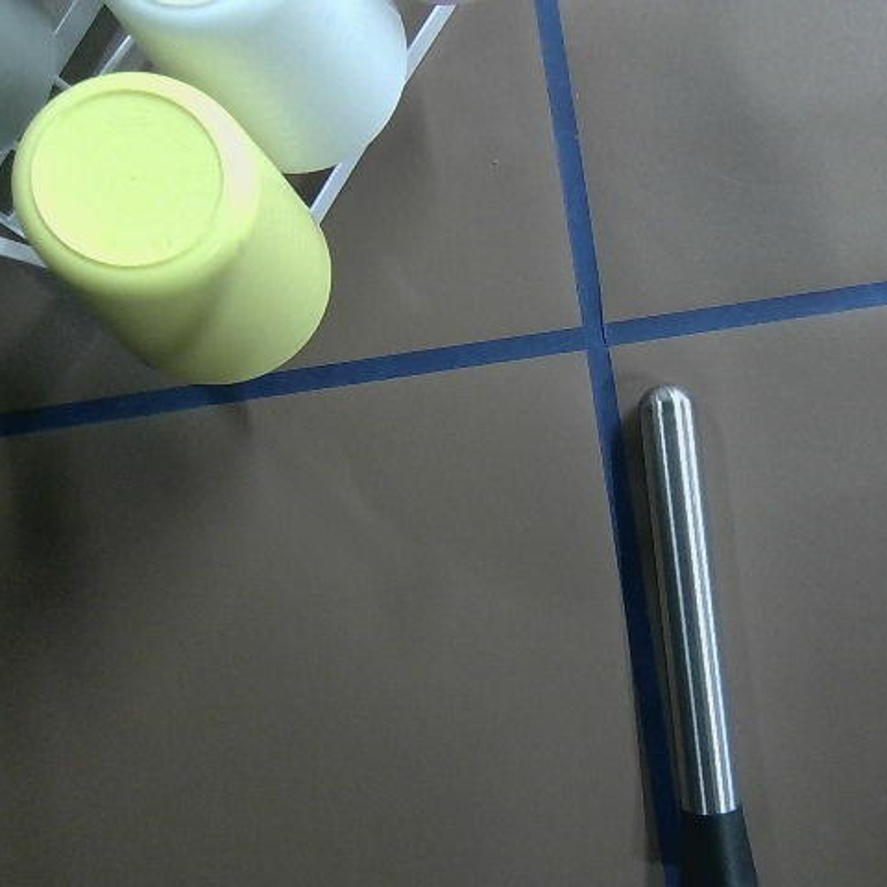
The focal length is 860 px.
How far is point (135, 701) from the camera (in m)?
0.36
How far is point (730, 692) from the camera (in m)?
0.36
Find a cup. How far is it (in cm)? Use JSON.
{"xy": [146, 198], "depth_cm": 20.6}
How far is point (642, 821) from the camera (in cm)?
36.4
